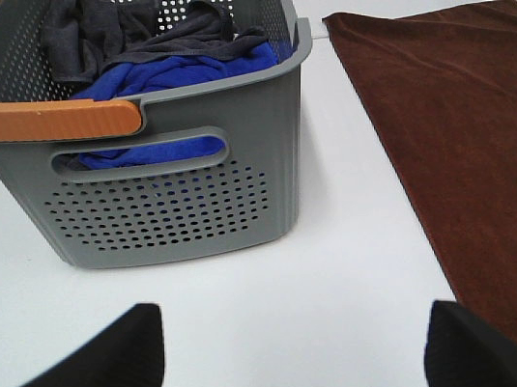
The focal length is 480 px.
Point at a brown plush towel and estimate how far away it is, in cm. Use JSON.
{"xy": [483, 100], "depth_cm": 60.1}
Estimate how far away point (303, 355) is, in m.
0.384
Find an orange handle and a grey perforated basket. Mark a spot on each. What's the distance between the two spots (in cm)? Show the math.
Orange handle: pixel (69, 120), depth ≈ 29.4 cm
Grey perforated basket: pixel (230, 200), depth ≈ 39.1 cm
Gap across the image ≈ 9.7 cm
Depth gap = 39.1 − 29.4 = 9.7 cm
Distance = √(gap across the image² + depth gap²) = √(9.7² + 9.7²) = 13.7 cm
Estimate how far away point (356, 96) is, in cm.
61.7
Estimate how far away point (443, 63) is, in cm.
66.0
